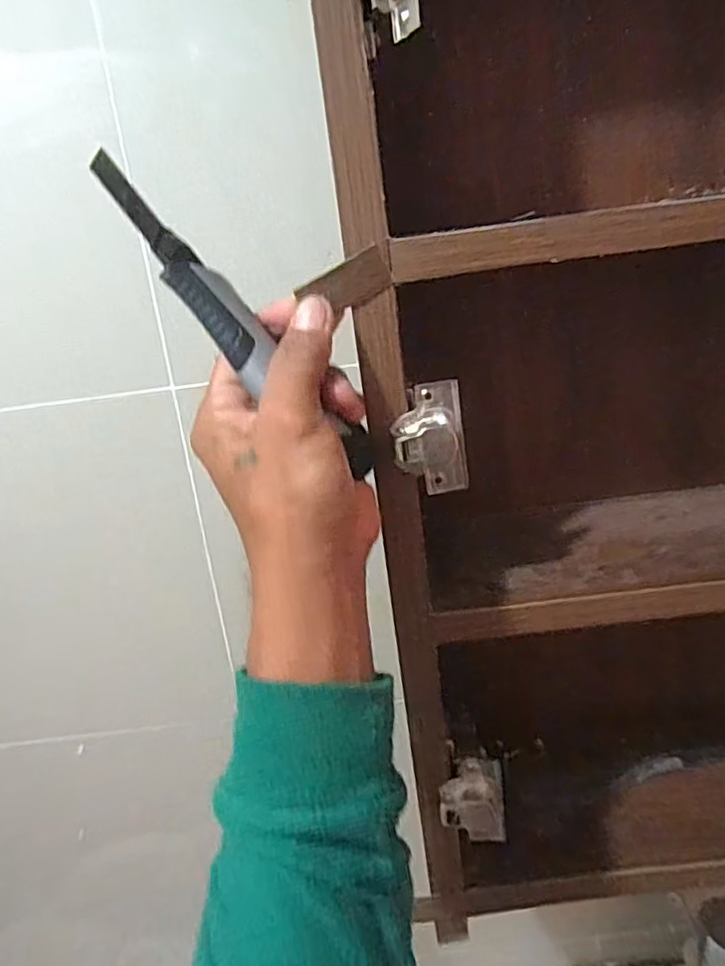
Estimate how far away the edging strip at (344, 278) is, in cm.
31.5
